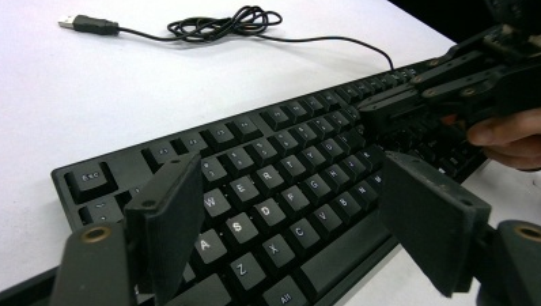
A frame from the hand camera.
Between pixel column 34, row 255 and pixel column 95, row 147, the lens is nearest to pixel column 34, row 255.
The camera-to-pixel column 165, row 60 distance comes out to 0.259 metres.
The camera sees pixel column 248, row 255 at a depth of 0.143 metres.
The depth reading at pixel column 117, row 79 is 0.226 metres.
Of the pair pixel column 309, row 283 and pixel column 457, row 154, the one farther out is pixel column 457, row 154.
